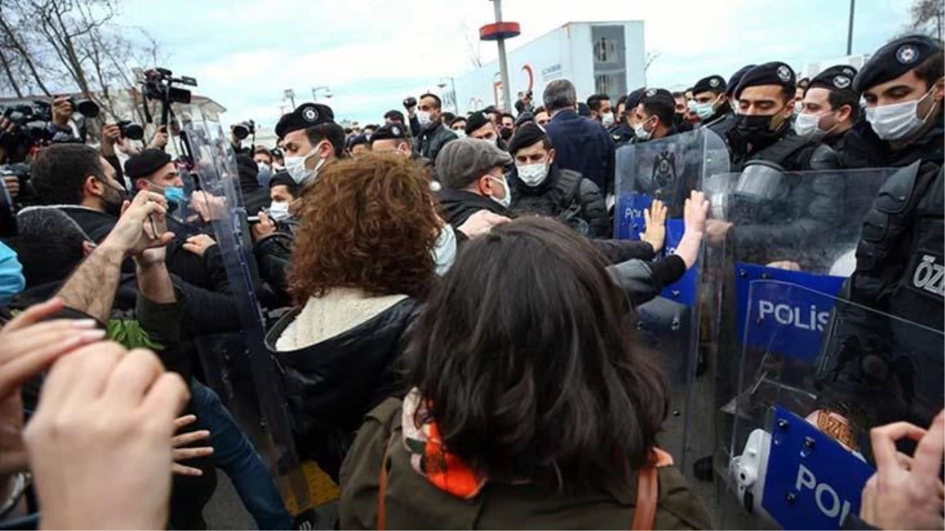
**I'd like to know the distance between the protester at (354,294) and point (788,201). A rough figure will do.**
1.2 metres

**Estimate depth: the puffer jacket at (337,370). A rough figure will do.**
1.3 metres

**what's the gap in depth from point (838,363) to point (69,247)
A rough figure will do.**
0.6 metres

